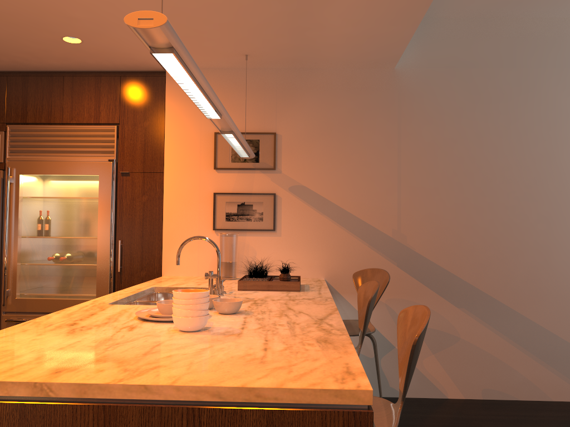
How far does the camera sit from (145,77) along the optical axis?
4041 mm

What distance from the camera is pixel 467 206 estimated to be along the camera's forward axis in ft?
12.7

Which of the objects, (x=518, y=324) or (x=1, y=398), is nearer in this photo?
(x=1, y=398)

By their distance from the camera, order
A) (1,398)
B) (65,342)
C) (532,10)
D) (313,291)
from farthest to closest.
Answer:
(532,10) > (313,291) > (65,342) > (1,398)

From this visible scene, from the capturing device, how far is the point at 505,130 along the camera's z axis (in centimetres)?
388

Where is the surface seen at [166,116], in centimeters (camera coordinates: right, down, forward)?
(-95, -78, 398)

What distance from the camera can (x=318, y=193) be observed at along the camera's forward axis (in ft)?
12.9

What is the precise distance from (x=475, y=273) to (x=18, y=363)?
3.33 meters

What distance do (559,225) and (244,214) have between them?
246 centimetres

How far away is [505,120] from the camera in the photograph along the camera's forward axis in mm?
3884

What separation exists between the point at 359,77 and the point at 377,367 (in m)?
2.23

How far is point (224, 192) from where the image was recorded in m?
3.95

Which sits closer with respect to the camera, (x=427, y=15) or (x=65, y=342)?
(x=65, y=342)

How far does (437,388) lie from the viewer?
383cm

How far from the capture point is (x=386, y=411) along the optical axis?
168cm

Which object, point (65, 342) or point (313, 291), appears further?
point (313, 291)

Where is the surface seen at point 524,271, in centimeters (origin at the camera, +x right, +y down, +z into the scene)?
(186, 45, 384)

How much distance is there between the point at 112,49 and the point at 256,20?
3.93 ft

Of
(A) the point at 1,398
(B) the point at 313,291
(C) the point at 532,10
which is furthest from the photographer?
(C) the point at 532,10

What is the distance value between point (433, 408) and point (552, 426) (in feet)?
2.52

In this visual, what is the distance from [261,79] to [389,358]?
7.97ft

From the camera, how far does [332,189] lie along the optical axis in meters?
3.92

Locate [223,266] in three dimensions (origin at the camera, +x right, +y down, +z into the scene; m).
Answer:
(-0.46, 0.40, 3.69)
